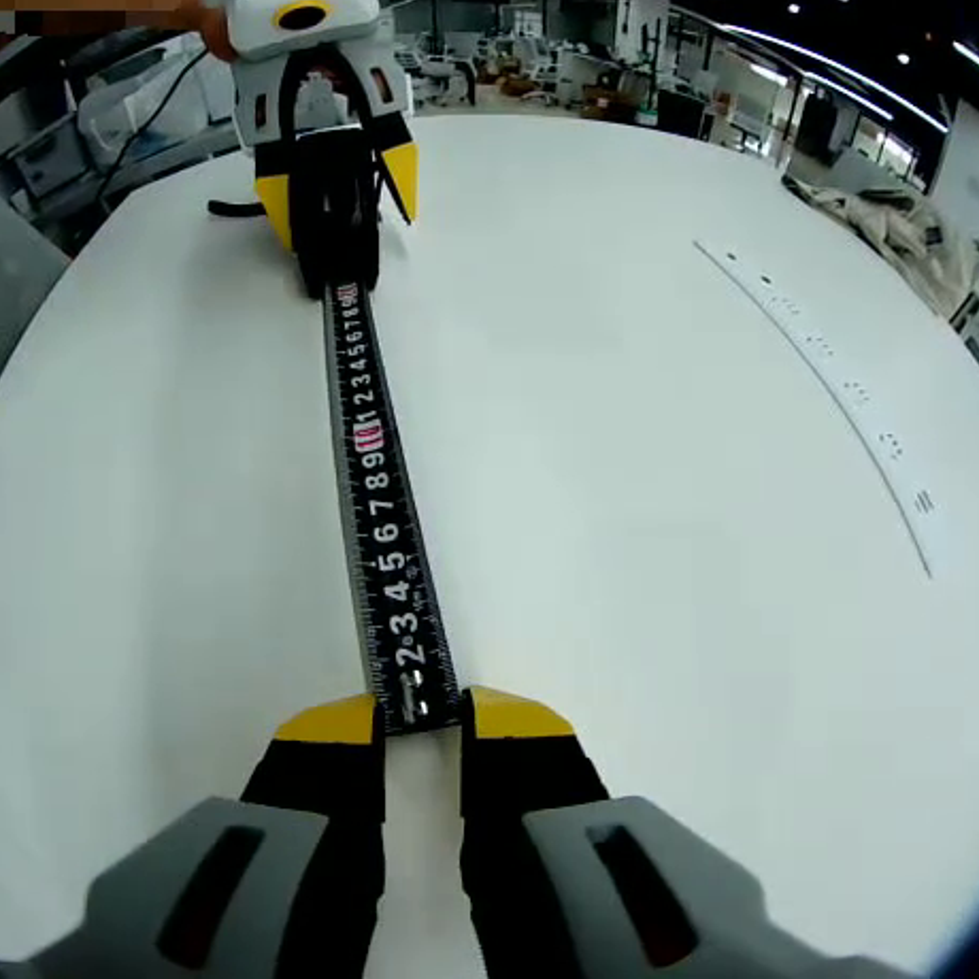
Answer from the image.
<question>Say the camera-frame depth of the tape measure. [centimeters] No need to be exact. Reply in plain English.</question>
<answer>Close to 13 cm.</answer>
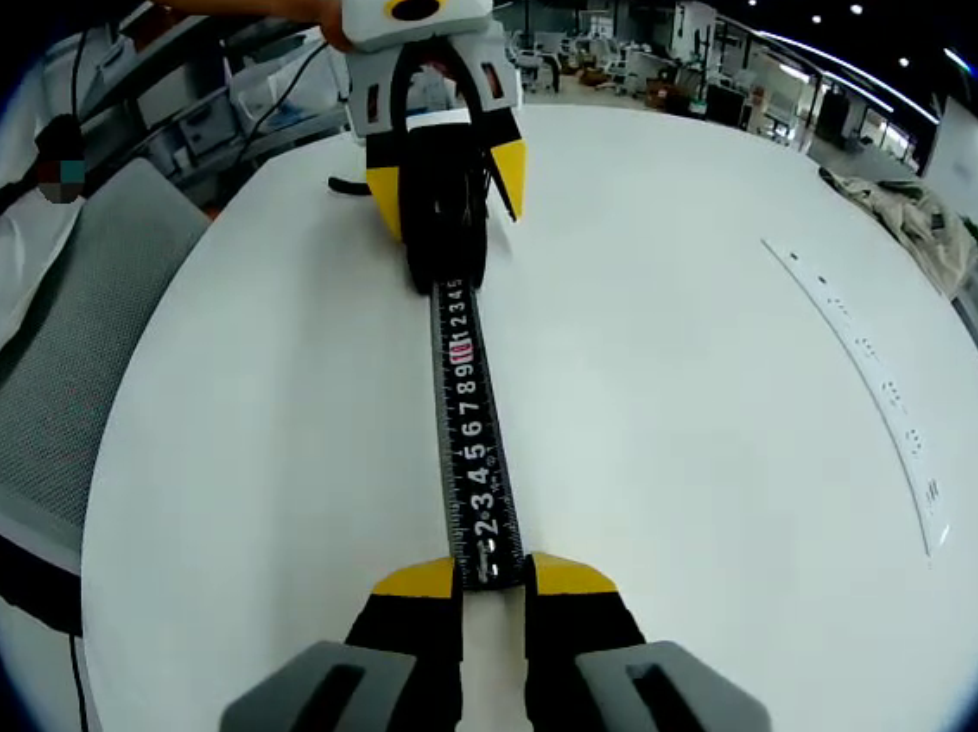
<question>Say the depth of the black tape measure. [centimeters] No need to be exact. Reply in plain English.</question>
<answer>Close to 12 cm.</answer>
